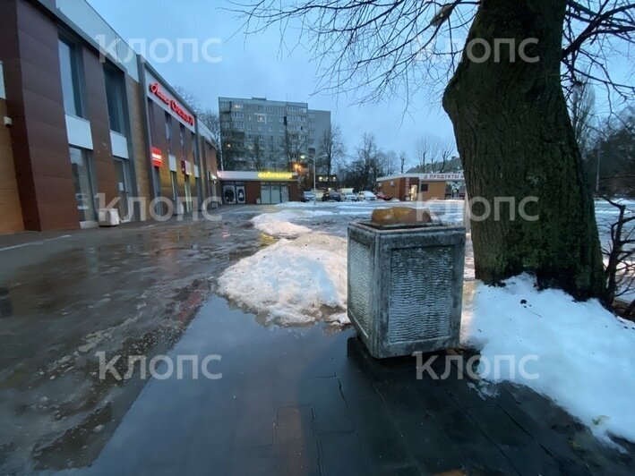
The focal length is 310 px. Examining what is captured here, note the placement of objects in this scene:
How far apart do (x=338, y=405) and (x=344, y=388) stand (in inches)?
7.6

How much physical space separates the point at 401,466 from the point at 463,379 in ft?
3.21

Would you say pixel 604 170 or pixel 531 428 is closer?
pixel 531 428

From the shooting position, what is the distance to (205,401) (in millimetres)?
2125

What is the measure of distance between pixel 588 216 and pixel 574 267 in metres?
0.51

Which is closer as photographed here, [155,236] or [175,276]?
[175,276]

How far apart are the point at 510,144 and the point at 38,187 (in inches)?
534

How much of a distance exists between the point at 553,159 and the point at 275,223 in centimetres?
1101

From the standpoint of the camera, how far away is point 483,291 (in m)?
3.17

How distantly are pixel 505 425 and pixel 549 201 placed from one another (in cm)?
207

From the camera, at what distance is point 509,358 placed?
244 centimetres

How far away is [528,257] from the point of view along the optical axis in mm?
3006

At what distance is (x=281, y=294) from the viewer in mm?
4137

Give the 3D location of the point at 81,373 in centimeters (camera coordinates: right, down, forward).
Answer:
(-189, 109, 249)

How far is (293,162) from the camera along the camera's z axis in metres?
58.7

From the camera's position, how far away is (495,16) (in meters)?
2.91

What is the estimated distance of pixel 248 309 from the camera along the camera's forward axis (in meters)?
3.82

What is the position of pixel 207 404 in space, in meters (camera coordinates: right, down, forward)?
(-0.74, 1.12, 2.09)

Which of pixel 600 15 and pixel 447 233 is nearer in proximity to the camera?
pixel 447 233

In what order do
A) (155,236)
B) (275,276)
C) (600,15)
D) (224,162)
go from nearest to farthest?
(600,15)
(275,276)
(155,236)
(224,162)

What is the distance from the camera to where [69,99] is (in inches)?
495

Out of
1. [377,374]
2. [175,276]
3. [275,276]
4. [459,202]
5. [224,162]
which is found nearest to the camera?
[377,374]

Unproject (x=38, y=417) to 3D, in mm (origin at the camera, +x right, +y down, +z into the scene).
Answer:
(-1797, 1159, 2002)
